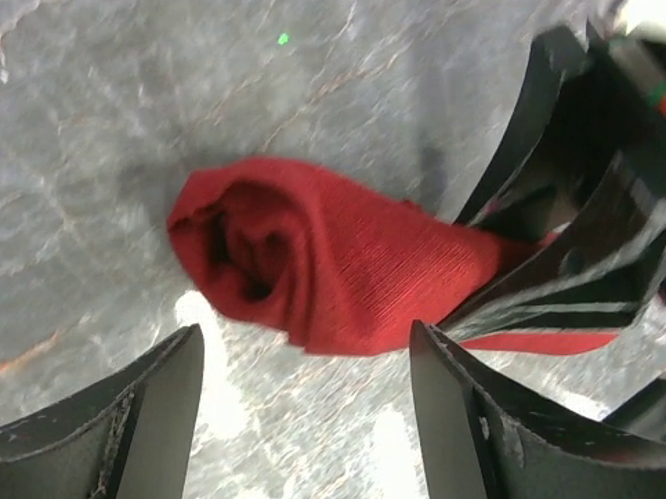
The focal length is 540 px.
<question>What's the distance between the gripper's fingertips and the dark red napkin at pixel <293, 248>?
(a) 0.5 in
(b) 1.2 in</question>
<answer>b</answer>
